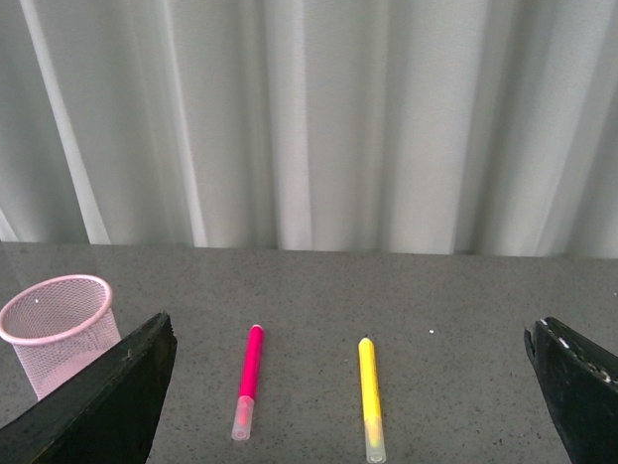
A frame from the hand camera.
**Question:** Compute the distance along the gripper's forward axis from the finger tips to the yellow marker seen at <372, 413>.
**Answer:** around 0.187 m

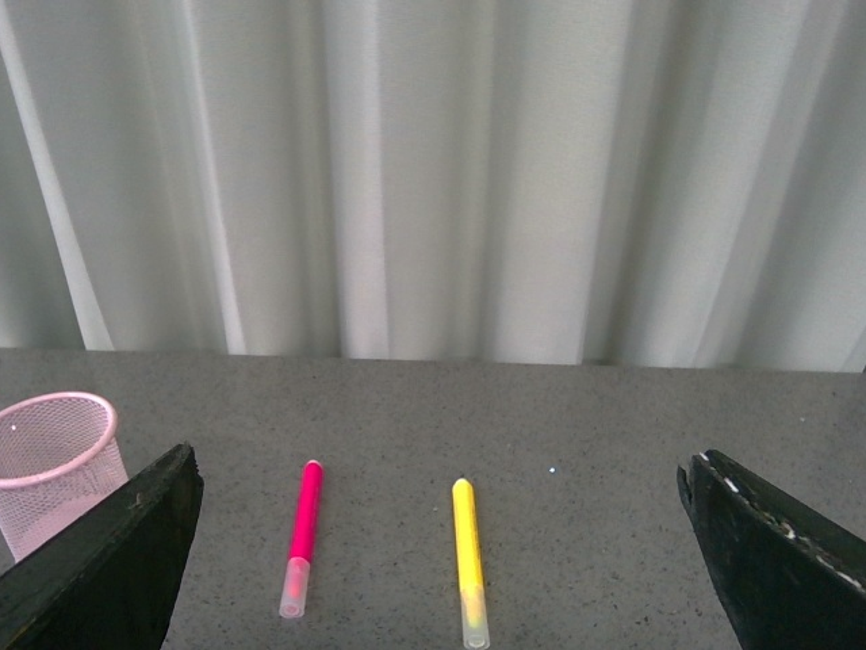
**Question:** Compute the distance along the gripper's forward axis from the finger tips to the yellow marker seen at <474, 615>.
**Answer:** around 0.163 m

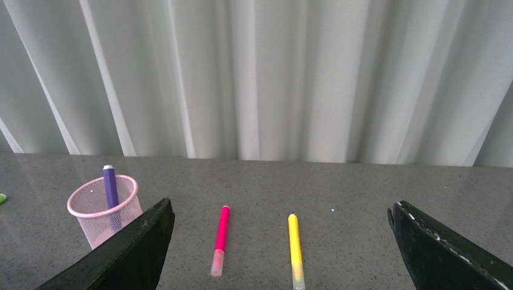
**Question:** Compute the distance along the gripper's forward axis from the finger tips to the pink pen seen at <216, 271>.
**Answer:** around 0.169 m

